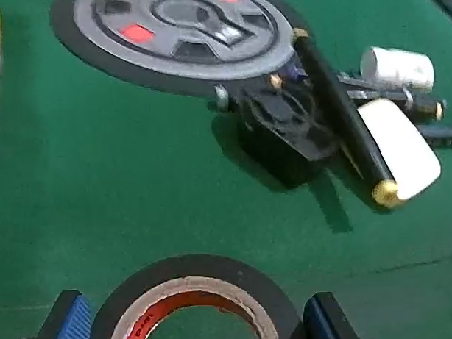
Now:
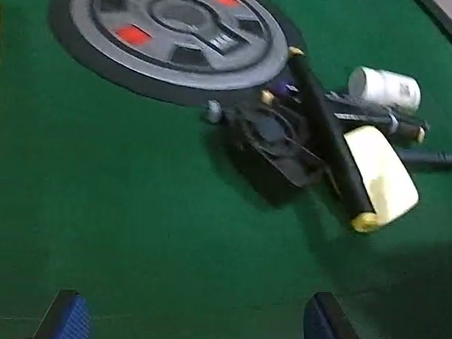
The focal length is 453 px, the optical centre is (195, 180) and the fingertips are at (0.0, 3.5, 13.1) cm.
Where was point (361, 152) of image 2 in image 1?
[376, 124]
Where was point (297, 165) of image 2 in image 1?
[310, 141]
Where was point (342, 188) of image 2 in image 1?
[359, 161]
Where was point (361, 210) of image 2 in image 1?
[380, 179]
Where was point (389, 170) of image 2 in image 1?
[407, 141]
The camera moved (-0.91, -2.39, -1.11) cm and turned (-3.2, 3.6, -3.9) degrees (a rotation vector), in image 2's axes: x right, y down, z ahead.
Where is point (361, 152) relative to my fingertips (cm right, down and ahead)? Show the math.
Match in image 1: (376, 124)
Lens distortion: noticeable, but triangulation still works here
Without the rotation = (376, 124) rotated by (3.2, -3.6, 3.9) degrees = (349, 111)
Shift in y = 111 − 152 = -41 px
Pixels from centre = 111 − 180 = -69 px
Depth = (focal length × move down − pixels from centre × move ahead) ÷ shift = (453 × (-2.39) − (-69) × (-1.11)) ÷ (-41) = (-1082.67 − 76.59) ÷ (-41) = -1159.26 ÷ (-41) = 28.3 cm
Right of the camera ≈ 10.9 cm
Down from the camera ≈ -1.9 cm
From the fingertips = (right, down, depth) − fingertips = (10.9, -1.9, 28.3) − (0.0, 3.5, 13.1) = (10.9, -5.4, 15.2) cm
Between the fingers? no
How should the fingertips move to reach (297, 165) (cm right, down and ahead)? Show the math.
Match in image 1: (310, 141)
Lens distortion: small
Without the rotation = (310, 141) rotated by (3.2, -3.6, 3.9) degrees = (284, 123)
Shift in y = 123 − 165 = -42 px
Pixels from centre = 123 − 180 = -57 px
Depth = (focal length × move down − pixels from centre × move ahead) ÷ shift = (453 × (-2.39) − (-57) × (-1.11)) ÷ (-42) = (-1082.67 − 63.27) ÷ (-42) = -1145.94 ÷ (-42) = 27.3 cm
Right of the camera = (x − centre x) × depth ÷ focal length = (297 − 195) × 27.3 ÷ 453 = 6.1 cm
Down from the camera = (y − centre y) × depth ÷ focal length = (165 − 180) × 27.3 ÷ 453 = -0.9 cm
From the fingertips = (right, down, depth) − fingertips = (6.1, -0.9, 27.3) − (0.0, 3.5, 13.1) = (6.1, -4.4, 14.2) cm
Between the fingers? no
